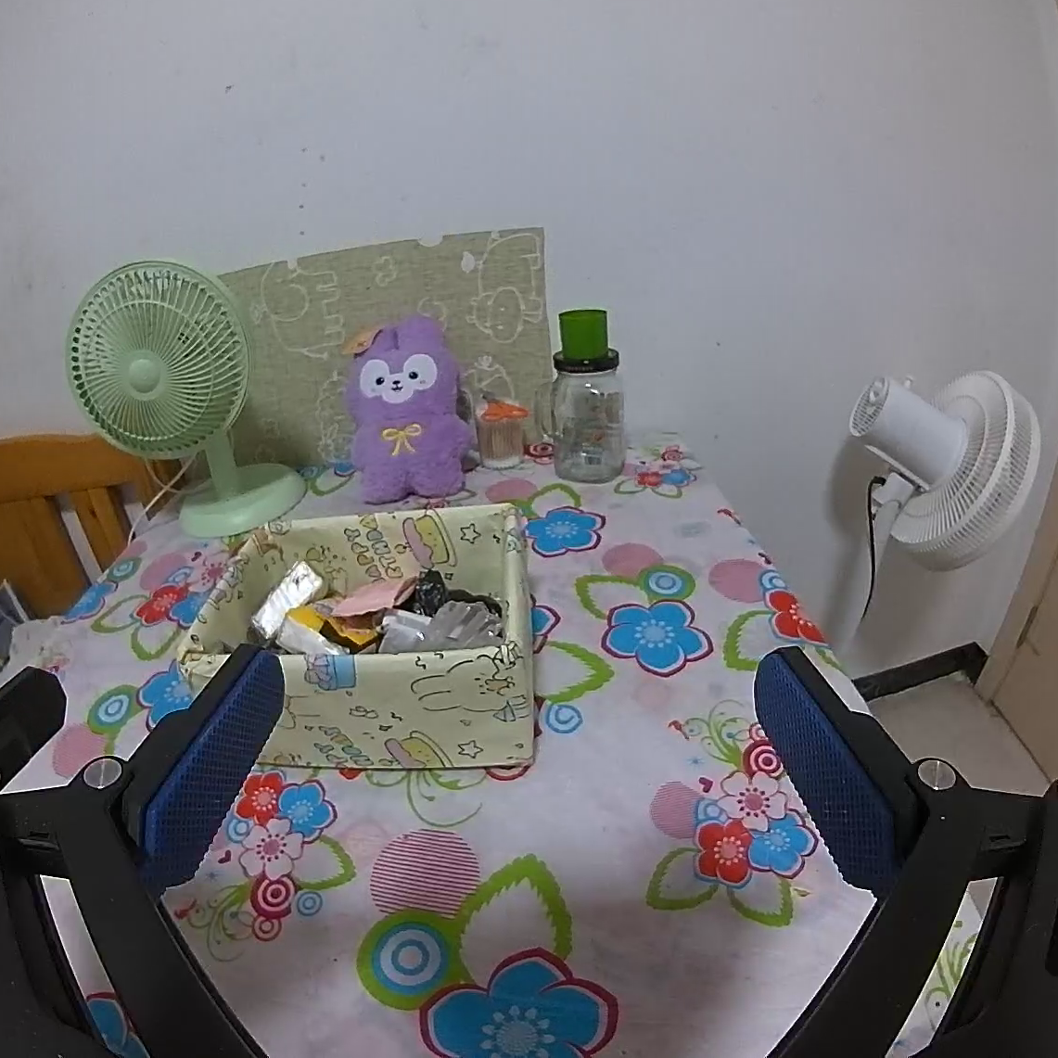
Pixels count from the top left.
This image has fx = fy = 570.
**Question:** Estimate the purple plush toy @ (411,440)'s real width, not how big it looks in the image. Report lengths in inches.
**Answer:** 4.8 in.

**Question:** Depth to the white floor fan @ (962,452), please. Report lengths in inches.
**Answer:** 22.7 in.

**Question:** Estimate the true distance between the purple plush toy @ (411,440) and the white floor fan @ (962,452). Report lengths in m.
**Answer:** 0.695 m.

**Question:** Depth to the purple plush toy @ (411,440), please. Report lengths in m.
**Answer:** 0.616 m.

